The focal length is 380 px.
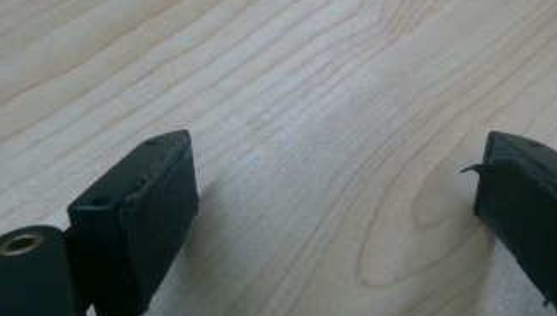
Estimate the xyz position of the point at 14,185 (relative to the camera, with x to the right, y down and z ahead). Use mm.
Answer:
(-75, 8, 112)

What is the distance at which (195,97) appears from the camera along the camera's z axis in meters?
0.121

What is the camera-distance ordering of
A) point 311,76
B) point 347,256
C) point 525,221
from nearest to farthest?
point 525,221 < point 347,256 < point 311,76

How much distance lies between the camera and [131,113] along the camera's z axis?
0.120 meters

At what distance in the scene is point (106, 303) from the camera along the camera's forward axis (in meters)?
0.068

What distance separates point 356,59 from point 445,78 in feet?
0.098

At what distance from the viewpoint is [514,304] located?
0.089 metres

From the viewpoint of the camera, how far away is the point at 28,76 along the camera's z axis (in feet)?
0.421

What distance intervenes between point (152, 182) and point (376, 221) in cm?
5.9

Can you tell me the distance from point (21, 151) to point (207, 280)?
7.0cm

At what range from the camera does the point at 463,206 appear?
10.0cm

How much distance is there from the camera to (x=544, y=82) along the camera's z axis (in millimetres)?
116

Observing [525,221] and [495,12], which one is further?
[495,12]

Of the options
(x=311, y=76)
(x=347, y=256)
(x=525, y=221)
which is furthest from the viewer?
(x=311, y=76)

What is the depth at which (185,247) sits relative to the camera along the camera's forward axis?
0.332 ft

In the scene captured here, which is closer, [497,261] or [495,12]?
[497,261]

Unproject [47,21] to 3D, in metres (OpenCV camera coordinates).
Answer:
(-0.081, -0.048, 0.138)

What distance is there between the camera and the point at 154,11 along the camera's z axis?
13.8cm

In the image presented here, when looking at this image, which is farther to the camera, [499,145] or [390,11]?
[390,11]

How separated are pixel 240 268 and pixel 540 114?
102 mm

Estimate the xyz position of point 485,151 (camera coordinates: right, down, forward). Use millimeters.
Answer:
(53, -2, 92)

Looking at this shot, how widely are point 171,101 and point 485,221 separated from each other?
0.099 meters

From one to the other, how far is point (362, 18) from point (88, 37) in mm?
95
